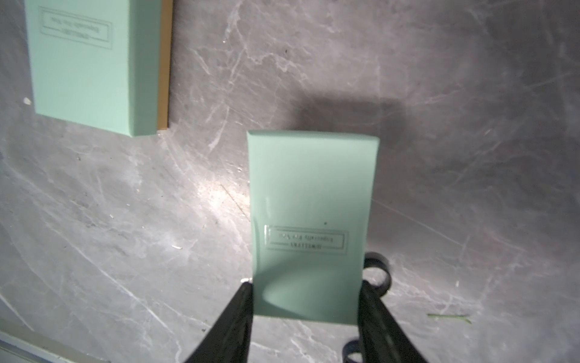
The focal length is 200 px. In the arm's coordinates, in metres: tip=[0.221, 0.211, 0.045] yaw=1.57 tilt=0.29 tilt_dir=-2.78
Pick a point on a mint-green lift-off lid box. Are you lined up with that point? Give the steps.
Mint-green lift-off lid box: at (99, 46)
Spot straight below the gripper: (299, 294)
Gap right in the image ≈ -0.089 m
Gap up in the image ≈ 0.103 m
Image right, in the arm's axes = (cos(yaw), sin(yaw)) = (cos(1.57), sin(1.57)) = (0.001, 1.000)
Image up, in the arm's axes = (-sin(yaw), cos(yaw)) = (-1.000, 0.001)
Move = gap right × image right + gap up × image up = -0.089 × (0.001, 1.000) + 0.103 × (-1.000, 0.001) = (-0.103, -0.089) m
Goal = tip + move = (0.221, 0.211) + (-0.103, -0.089) = (0.118, 0.122) m
Length of the move = √((-0.103)² + (-0.089)²) = 0.136 m
Lined up (within 0.02 m)? 0.136 ≥ 0.02, so no
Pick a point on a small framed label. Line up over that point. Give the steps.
Small framed label: at (71, 27)
Spot straight below the gripper: (299, 294)
Gap right in the image ≈ -0.100 m
Gap up in the image ≈ 0.110 m
Image right, in the arm's axes = (cos(yaw), sin(yaw)) = (cos(1.57), sin(1.57)) = (0.001, 1.000)
Image up, in the arm's axes = (-sin(yaw), cos(yaw)) = (-1.000, 0.001)
Move = gap right × image right + gap up × image up = -0.100 × (0.001, 1.000) + 0.110 × (-1.000, 0.001) = (-0.110, -0.100) m
Goal = tip + move = (0.221, 0.211) + (-0.110, -0.100) = (0.111, 0.111) m
Length of the move = √((-0.110)² + (-0.100)²) = 0.149 m
Already lined up (within 0.02 m)? 0.149 ≥ 0.02, so no
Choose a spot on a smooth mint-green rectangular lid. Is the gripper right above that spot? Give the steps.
Smooth mint-green rectangular lid: at (311, 170)
Spot straight below the gripper: (299, 294)
Gap right in the image ≈ 0.005 m
Gap up in the image ≈ 0.056 m
Image right, in the arm's axes = (cos(yaw), sin(yaw)) = (cos(1.57), sin(1.57)) = (0.001, 1.000)
Image up, in the arm's axes = (-sin(yaw), cos(yaw)) = (-1.000, 0.001)
Move = gap right × image right + gap up × image up = 0.005 × (0.001, 1.000) + 0.056 × (-1.000, 0.001) = (-0.056, 0.005) m
Goal = tip + move = (0.221, 0.211) + (-0.056, 0.005) = (0.165, 0.216) m
Length of the move = √((-0.056)² + 0.005²) = 0.056 m
Lined up (within 0.02 m)? 0.056 ≥ 0.02, so no
